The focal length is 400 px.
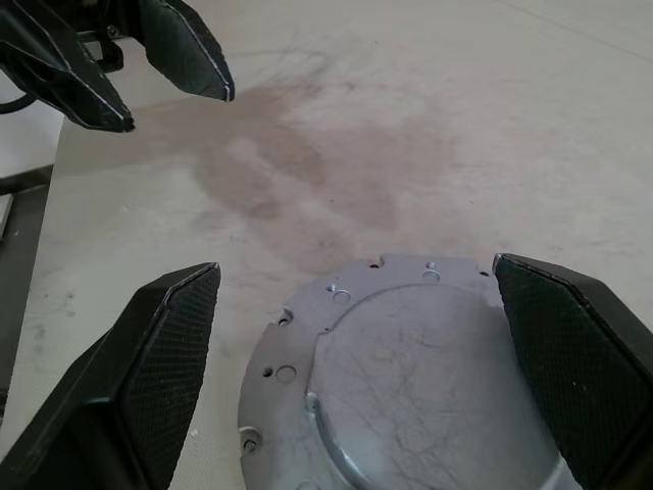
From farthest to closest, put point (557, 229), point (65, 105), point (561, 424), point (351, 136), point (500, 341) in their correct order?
point (351, 136) > point (557, 229) > point (65, 105) > point (500, 341) > point (561, 424)

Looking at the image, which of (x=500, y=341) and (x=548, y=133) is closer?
(x=500, y=341)

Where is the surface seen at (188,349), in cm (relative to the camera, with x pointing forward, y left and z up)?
(7.8, 2.6, -2.1)

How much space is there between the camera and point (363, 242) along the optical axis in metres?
0.171

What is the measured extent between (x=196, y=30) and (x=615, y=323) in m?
0.150

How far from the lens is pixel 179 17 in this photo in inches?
5.66

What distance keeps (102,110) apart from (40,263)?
0.113m

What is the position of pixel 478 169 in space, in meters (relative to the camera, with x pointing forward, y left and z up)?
(0.195, -0.076, 0.036)

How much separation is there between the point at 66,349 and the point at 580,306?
17.0 cm

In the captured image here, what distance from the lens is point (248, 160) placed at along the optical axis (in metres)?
0.226

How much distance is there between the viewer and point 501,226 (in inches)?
6.63

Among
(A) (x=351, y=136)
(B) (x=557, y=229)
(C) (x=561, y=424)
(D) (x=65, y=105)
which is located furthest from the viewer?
(A) (x=351, y=136)

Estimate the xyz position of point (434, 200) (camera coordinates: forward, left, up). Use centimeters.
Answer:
(18.4, -5.2, 2.0)

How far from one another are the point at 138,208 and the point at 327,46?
0.205 m

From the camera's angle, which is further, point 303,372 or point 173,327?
point 303,372

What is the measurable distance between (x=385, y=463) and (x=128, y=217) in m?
0.179

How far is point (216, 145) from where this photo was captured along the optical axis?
24.1 cm

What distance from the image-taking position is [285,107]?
262 mm

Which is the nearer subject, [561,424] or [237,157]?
[561,424]

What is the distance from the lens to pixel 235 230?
0.616 feet

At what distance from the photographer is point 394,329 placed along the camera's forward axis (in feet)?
0.318

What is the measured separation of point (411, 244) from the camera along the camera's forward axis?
0.168 meters

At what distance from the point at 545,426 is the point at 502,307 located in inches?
1.15
